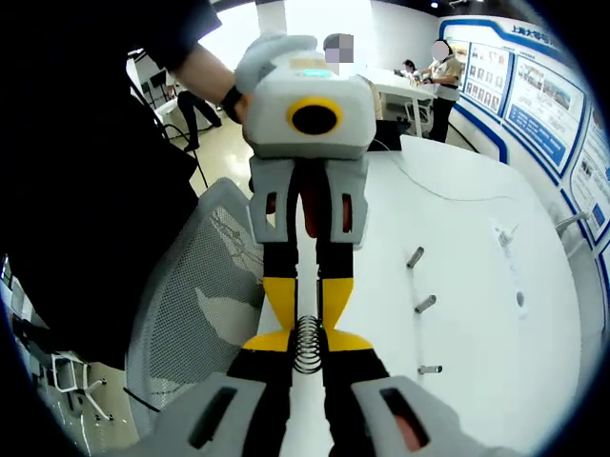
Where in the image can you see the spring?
(307,351)

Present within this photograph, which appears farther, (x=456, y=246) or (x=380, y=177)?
(x=380, y=177)

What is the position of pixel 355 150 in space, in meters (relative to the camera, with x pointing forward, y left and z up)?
(0.114, -0.029, 0.053)

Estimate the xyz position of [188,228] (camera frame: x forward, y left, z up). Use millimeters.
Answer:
(256, 176, 10)

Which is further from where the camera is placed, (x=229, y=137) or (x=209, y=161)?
(x=229, y=137)

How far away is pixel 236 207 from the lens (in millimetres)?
332

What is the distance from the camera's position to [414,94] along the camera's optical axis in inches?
56.14

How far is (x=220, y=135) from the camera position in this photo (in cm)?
247.6

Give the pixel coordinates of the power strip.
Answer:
(510, 258)

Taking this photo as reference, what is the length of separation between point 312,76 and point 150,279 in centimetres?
28.5

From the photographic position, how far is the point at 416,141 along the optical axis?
649 mm

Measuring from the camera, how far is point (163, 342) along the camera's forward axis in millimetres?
192

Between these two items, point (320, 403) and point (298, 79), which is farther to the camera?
point (320, 403)

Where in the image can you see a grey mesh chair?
(205, 287)

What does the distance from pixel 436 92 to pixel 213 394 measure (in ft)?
8.344

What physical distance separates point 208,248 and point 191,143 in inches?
109.08

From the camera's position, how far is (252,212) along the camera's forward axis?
0.127 metres

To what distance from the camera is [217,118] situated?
243.1 cm

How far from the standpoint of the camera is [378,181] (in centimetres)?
49.6

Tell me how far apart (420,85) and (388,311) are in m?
2.535
